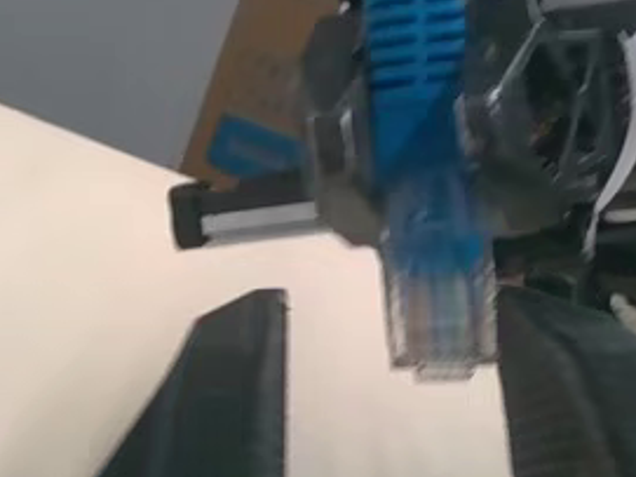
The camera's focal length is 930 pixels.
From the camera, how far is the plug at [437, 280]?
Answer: Depth: 11.6 centimetres.
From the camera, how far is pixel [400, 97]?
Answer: Depth: 11.1 centimetres.
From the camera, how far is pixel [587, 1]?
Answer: Depth: 15.0 centimetres.
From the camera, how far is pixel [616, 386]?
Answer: Depth: 7.2 centimetres.
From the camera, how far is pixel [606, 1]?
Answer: Depth: 15.0 centimetres.
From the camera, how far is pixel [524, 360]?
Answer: Depth: 8.7 centimetres.
